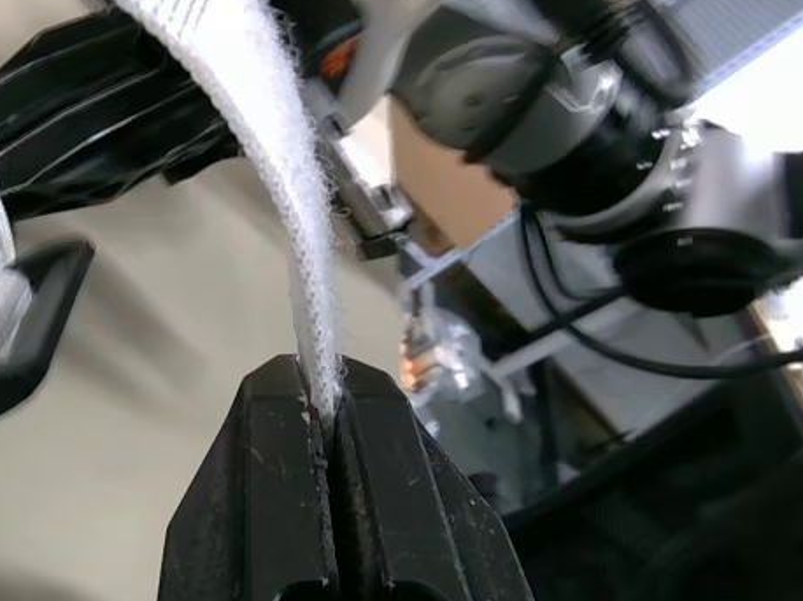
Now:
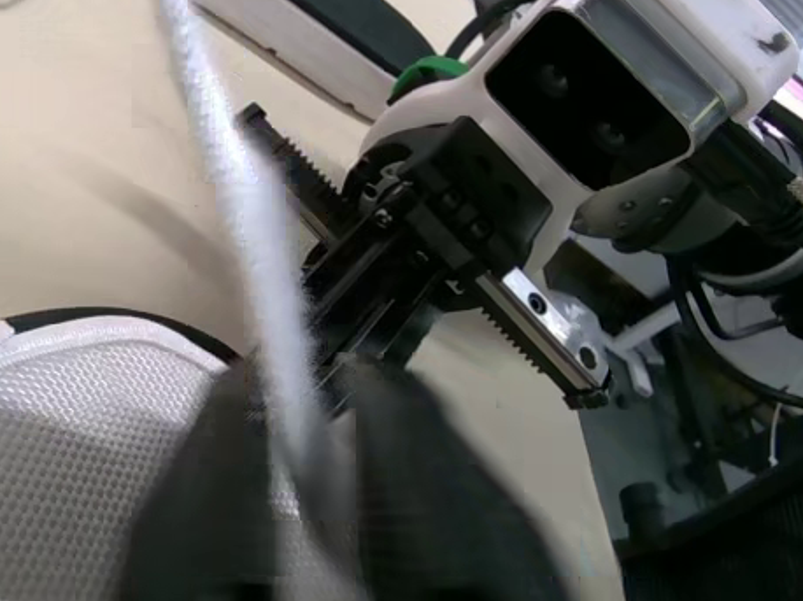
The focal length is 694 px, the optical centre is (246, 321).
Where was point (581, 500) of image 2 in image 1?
hidden
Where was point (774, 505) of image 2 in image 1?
[594, 497]
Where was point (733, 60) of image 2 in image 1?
out of view
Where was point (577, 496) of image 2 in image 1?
hidden
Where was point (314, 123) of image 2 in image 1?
out of view
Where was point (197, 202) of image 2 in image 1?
out of view
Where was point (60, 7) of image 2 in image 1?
out of view
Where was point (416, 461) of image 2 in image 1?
on the gripper
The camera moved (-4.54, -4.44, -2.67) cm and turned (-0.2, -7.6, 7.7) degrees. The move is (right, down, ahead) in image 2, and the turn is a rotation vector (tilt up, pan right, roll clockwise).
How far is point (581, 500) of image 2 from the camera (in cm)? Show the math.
Same point in image 1: hidden, so can't triangulate
Depth by eye: about 25.9 cm
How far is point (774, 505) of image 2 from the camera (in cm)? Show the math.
Same point in image 1: (594, 497)
Lens distortion: too large to triangulate
Depth by eye: about 48.0 cm
